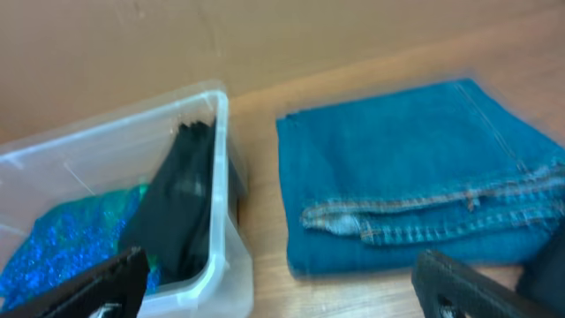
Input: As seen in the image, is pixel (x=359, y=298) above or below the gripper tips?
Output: Below.
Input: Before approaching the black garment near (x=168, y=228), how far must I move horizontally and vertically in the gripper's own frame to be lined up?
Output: Left: 129 mm, down: 138 mm.
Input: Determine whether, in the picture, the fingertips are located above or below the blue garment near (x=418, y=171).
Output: Below.
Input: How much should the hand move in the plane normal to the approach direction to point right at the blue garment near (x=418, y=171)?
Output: Right: 159 mm, down: 81 mm.
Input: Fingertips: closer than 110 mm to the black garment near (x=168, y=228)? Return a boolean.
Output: False
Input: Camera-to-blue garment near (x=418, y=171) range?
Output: 330 mm.
